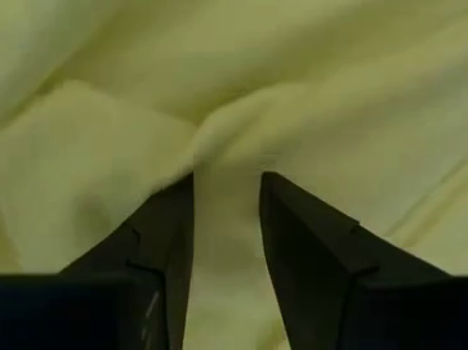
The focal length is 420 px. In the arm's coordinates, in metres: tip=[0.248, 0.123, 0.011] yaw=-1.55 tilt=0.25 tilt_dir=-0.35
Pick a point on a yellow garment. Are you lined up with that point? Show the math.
Yellow garment: at (224, 149)
Where the gripper would land: (223, 176)
Offset right in the picture: about 0.000 m
Offset up in the picture: about 0.008 m
Picture right, in the arm's axes = (cos(yaw), sin(yaw)) = (cos(-1.55), sin(-1.55)) = (0.021, -1.000)
Picture up, in the arm's axes = (-sin(yaw), cos(yaw)) = (1.000, 0.021)
Move = offset right * picture right + offset up * picture up = 0.000 * (0.021, -1.000) + 0.008 * (1.000, 0.021) = (0.008, 0.000) m
Goal = tip + move = (0.248, 0.123) + (0.008, 0.000) = (0.256, 0.123) m
Distance to move = sqrt(0.008^2 + 0.000^2) = 0.008 m
Lined up (within 0.02 m)? 0.008 < 0.02, so yes
